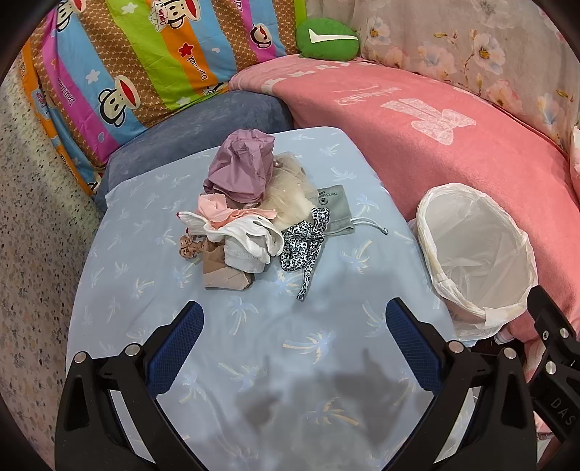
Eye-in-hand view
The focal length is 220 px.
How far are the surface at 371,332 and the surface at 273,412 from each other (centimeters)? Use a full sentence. The vector from the surface at 371,332 to the surface at 273,412 has a length of 14.3 centimeters.
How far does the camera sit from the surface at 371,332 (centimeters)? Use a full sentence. Looking through the camera, the surface at 371,332 is about 22.9 centimeters away.
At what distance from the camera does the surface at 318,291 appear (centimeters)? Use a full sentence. The surface at 318,291 has a depth from the camera of 26.8 centimeters.
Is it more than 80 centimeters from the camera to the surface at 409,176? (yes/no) No
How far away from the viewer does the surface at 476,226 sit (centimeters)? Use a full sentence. The camera sees the surface at 476,226 at a depth of 34.5 centimeters.
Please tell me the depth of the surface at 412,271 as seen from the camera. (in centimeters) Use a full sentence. The surface at 412,271 has a depth from the camera of 26.4 centimeters.
